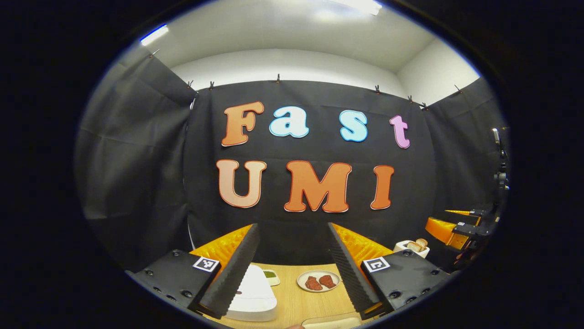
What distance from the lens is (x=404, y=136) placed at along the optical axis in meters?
0.775

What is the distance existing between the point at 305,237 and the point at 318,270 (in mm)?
240

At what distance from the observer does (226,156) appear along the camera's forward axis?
84.7 cm

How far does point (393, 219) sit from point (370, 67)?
1.505 metres

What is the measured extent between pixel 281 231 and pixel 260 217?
0.150 m

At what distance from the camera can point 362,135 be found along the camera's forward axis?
0.795 meters

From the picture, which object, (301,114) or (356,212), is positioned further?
(301,114)

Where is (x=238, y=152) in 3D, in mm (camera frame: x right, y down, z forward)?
(-325, -97, 840)

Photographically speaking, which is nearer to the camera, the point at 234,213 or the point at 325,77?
the point at 234,213

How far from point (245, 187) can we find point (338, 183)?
0.532m

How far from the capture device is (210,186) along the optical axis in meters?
0.848

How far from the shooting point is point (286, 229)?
0.761 meters

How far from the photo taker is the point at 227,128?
867 mm

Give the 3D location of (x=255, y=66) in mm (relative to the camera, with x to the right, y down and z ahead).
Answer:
(-330, -1017, 976)

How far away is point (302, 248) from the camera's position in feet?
2.432

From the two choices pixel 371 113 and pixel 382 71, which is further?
pixel 382 71

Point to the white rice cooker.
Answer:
(253, 292)

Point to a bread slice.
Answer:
[413,246]

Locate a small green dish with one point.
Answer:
[271,275]

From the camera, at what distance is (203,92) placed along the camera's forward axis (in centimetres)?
90.9
